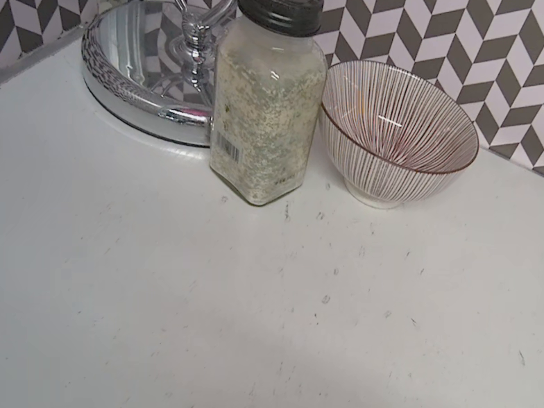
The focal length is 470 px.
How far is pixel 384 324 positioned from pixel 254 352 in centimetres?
8.2

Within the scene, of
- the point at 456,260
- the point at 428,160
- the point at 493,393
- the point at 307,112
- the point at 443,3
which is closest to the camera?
the point at 493,393

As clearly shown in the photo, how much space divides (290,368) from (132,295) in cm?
9.0

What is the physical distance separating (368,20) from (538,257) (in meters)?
0.248

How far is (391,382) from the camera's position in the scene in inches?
9.45

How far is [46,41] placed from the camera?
0.485m

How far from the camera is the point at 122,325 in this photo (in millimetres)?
245

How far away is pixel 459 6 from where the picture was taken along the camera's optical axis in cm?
41.0

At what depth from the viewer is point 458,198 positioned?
0.367 meters

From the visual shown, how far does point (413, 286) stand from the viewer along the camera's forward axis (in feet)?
0.965

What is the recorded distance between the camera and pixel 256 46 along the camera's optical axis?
26.7 cm

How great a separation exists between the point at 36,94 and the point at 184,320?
0.629ft

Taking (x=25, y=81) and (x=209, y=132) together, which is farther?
(x=25, y=81)

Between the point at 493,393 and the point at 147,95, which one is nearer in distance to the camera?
the point at 493,393

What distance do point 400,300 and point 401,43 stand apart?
25.4 cm

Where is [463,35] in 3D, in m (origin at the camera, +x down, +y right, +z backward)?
(-0.137, 0.174, -0.419)

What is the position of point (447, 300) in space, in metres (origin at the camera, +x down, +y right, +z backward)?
(0.060, 0.119, -0.291)

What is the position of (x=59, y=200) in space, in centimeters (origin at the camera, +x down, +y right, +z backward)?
(0.3, -11.4, -29.8)

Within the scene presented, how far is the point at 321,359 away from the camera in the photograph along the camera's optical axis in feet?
0.806

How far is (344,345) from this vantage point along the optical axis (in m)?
0.254

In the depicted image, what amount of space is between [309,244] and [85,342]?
0.453ft

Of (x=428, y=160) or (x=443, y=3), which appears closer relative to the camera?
(x=428, y=160)

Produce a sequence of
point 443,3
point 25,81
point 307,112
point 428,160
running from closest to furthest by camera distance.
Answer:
point 307,112, point 428,160, point 25,81, point 443,3
